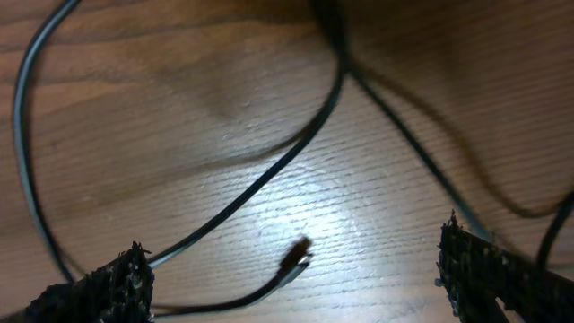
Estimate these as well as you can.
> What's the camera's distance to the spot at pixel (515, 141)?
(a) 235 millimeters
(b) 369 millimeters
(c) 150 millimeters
(c) 150 millimeters
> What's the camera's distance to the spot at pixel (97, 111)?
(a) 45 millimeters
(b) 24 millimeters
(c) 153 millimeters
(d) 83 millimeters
(c) 153 millimeters
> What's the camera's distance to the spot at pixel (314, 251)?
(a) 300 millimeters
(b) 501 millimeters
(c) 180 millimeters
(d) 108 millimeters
(c) 180 millimeters
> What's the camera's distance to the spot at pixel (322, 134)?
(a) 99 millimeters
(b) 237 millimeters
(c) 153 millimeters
(c) 153 millimeters
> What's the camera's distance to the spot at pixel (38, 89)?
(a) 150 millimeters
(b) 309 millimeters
(a) 150 millimeters
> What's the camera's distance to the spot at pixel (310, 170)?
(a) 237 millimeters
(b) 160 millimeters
(b) 160 millimeters
